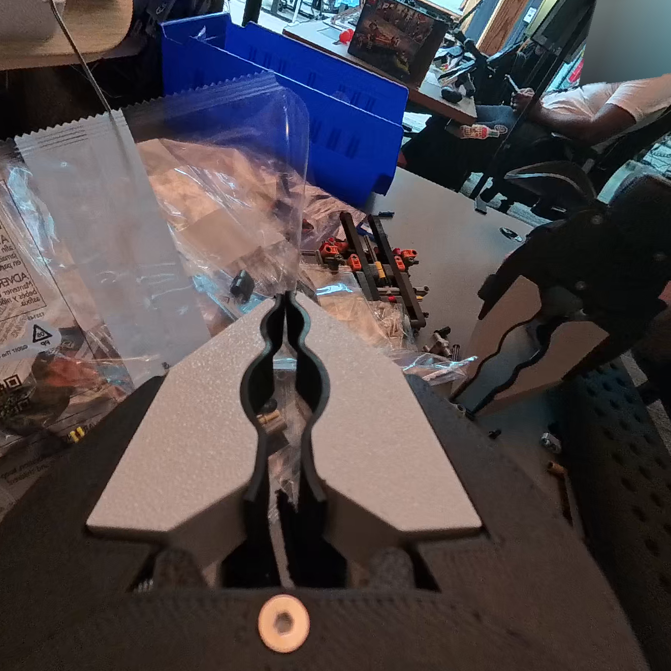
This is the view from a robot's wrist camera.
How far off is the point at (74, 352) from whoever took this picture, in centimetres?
19.6 centimetres from the camera.
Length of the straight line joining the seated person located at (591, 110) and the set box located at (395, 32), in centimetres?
approx 83.7 centimetres
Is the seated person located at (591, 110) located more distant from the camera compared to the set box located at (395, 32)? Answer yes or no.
Yes.
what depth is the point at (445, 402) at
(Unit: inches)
Roughly 3.6 inches.
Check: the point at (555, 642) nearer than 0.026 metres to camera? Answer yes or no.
No.
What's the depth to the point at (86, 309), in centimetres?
It's about 20.0 centimetres away.
